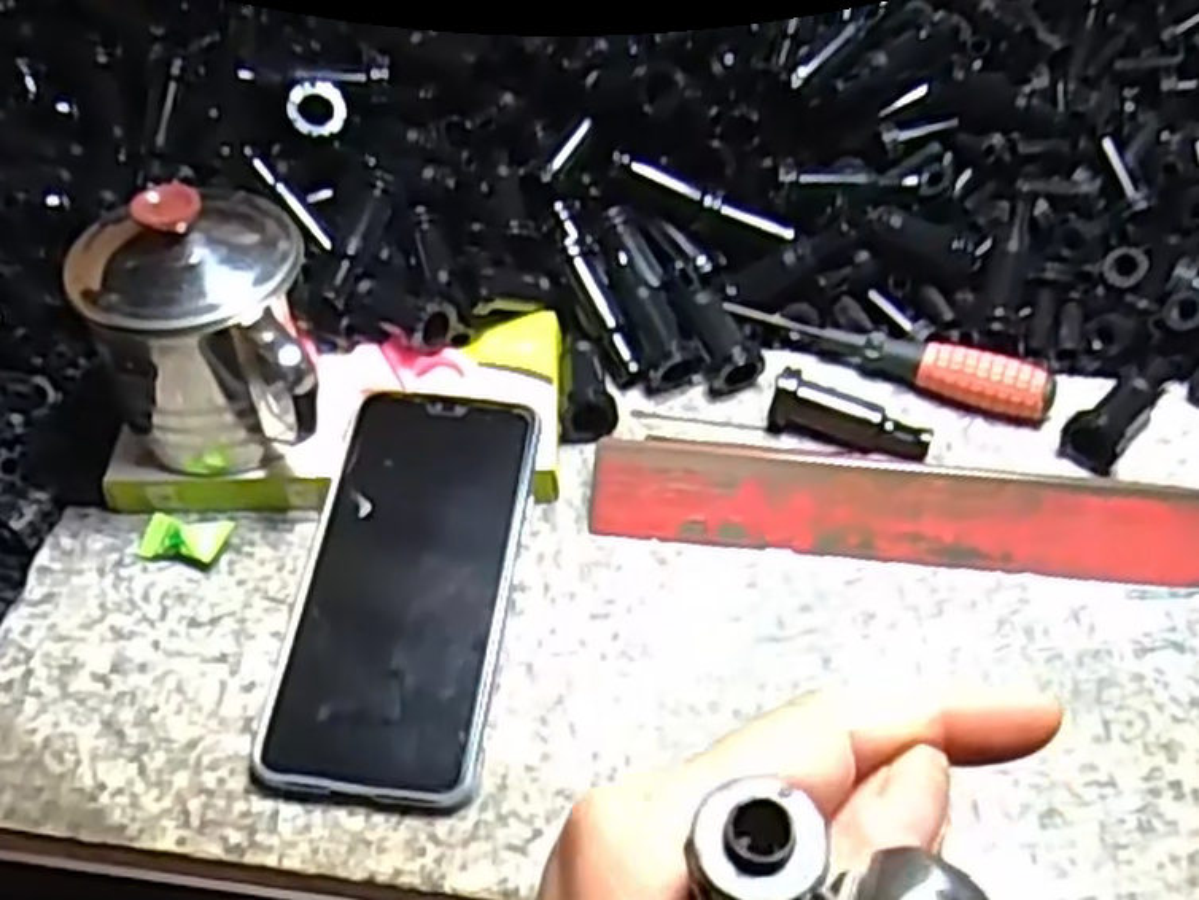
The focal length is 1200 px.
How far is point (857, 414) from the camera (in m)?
0.479
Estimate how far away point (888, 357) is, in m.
0.498
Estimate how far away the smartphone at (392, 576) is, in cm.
42.9
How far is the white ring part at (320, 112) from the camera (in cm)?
53.0
